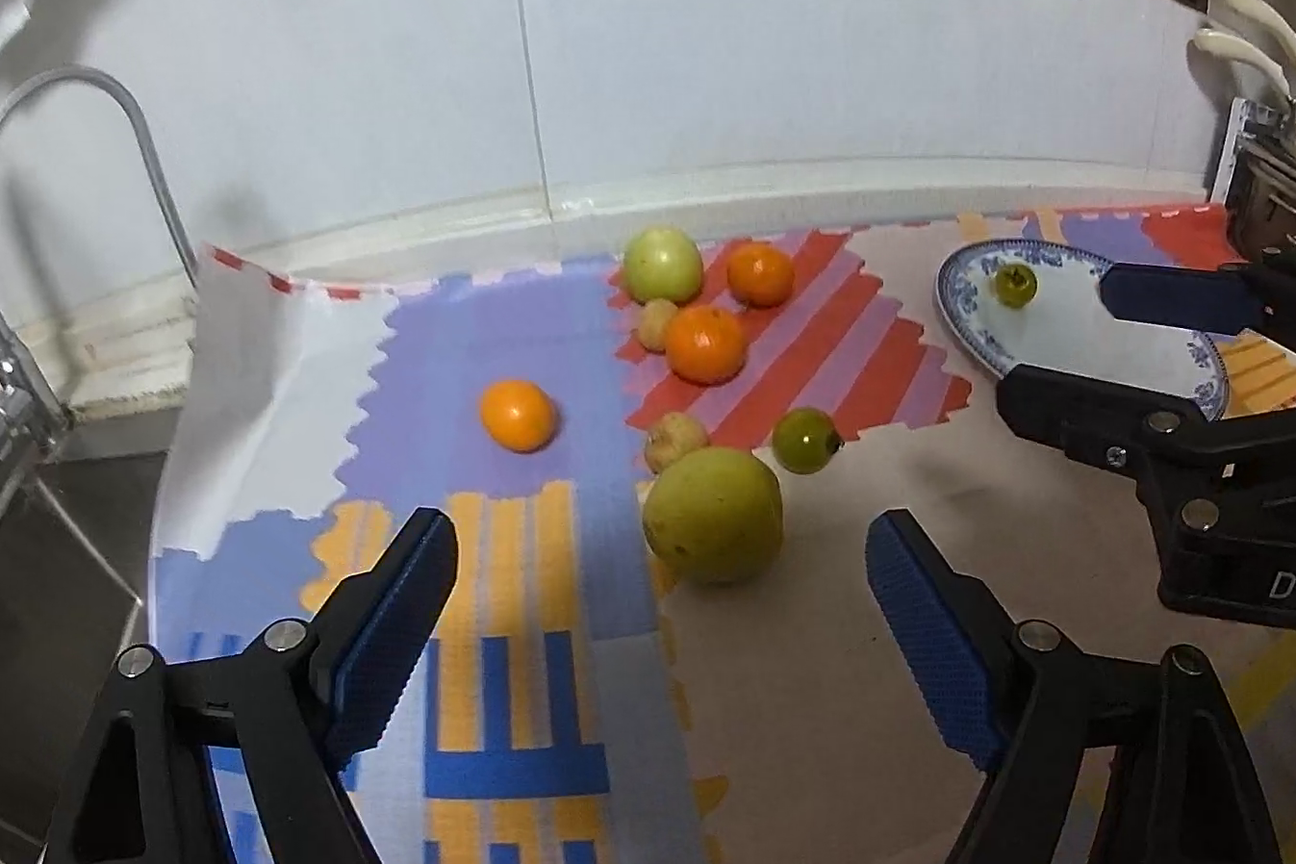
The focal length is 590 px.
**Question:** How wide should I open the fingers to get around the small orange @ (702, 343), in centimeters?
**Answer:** Around 4.0 cm across.

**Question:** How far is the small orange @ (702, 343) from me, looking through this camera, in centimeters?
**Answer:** It's roughly 28.3 cm from the lens.

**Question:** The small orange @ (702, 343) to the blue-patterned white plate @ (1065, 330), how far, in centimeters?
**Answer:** Close to 24.0 cm.

